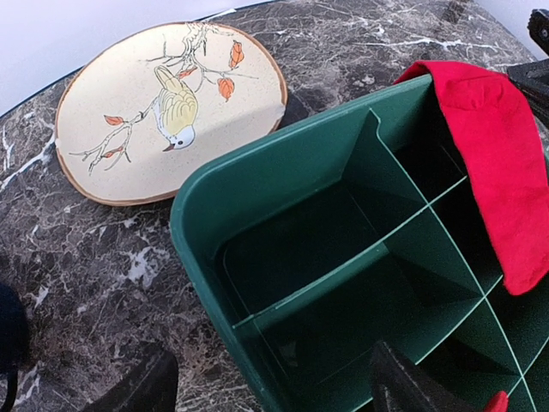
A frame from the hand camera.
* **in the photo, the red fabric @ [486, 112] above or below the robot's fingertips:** above
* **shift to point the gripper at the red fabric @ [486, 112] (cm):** 14.5 right, 8.1 up
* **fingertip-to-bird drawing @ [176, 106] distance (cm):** 20.5
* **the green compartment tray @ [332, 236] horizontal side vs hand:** right
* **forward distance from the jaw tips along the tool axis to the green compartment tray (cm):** 11.3
